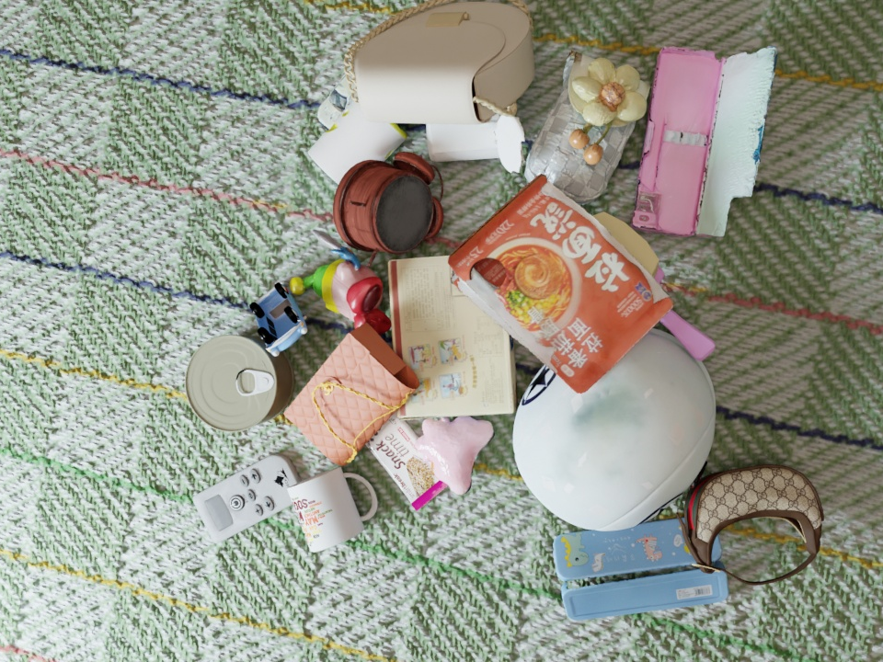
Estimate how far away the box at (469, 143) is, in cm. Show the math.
Opposite edges: (426, 139), (524, 139)
Physical size ≈ 12.1 cm
Size in pixels = 524 − 426 = 98 px
Focal length ≈ 840 px
Distance from the camera = focal length × physical size ÷ size in pixels = 840 × 12.1 ÷ 98 = 103.7 cm
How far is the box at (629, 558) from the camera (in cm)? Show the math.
Opposite edges: (561, 597), (726, 575)
Physical size ≈ 20.9 cm
Size in pixels = √((726 − 561)² + (597 − 575)²) = 166 px
Distance from the camera = focal length × physical size ÷ size in pixels = 840 × 20.9 ÷ 166 = 105.8 cm
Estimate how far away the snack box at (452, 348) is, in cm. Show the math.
Opposite edges: (445, 255), (445, 417)
Physical size ≈ 21.1 cm
Size in pixels = 417 − 255 = 162 px
Distance from the camera = focal length × physical size ÷ size in pixels = 840 × 21.1 ÷ 162 = 109.4 cm
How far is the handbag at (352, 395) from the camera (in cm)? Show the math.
Opposite edges: (393, 350), (309, 440)
Physical size ≈ 15.9 cm
Size in pixels = √((393 − 309)² + (440 − 350)²) = 123 px
Distance from the camera = focal length × physical size ÷ size in pixels = 840 × 15.9 ÷ 123 = 108.6 cm
